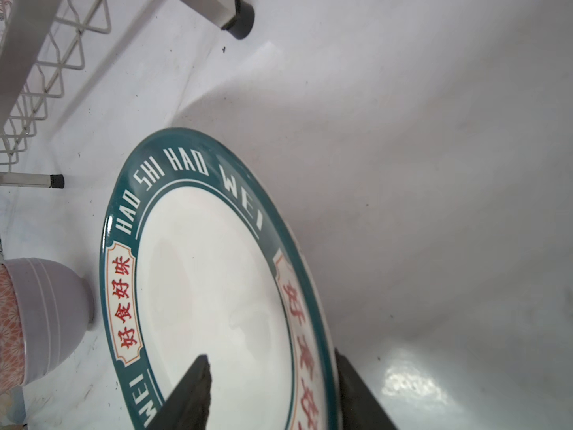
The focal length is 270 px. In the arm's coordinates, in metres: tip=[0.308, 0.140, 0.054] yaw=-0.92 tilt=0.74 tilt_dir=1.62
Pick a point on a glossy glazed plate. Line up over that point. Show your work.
Glossy glazed plate: at (205, 277)
Going straight down, the gripper lands at: (292, 346)
Offset right in the image ≈ -0.067 m
Offset up in the image ≈ 0.013 m
Image right, in the arm's axes = (cos(yaw), sin(yaw)) = (cos(-0.92), sin(-0.92)) = (0.606, -0.796)
Image up, in the arm's axes = (-sin(yaw), cos(yaw)) = (0.796, 0.606)
Move = offset right × image right + offset up × image up = -0.067 × (0.606, -0.796) + 0.013 × (0.796, 0.606) = (-0.030, 0.061) m
Goal = tip + move = (0.308, 0.140) + (-0.030, 0.061) = (0.278, 0.201) m
Length of the move = √((-0.030)² + 0.061²) = 0.068 m
Lined up before the move (within 0.02 m)? 0.068 ≥ 0.02, so no
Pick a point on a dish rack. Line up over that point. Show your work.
Dish rack: at (39, 27)
Going straight down, the gripper lands at: (292, 346)
Offset right in the image ≈ -0.089 m
Offset up in the image ≈ 0.123 m
Image right, in the arm's axes = (cos(yaw), sin(yaw)) = (cos(-0.92), sin(-0.92)) = (0.606, -0.796)
Image up, in the arm's axes = (-sin(yaw), cos(yaw)) = (0.796, 0.606)
Move = offset right × image right + offset up × image up = -0.089 × (0.606, -0.796) + 0.123 × (0.796, 0.606) = (0.044, 0.145) m
Goal = tip + move = (0.308, 0.140) + (0.044, 0.145) = (0.352, 0.285) m
Length of the move = √(0.044² + 0.145²) = 0.152 m
Lined up before the move (within 0.02 m)? 0.152 ≥ 0.02, so no
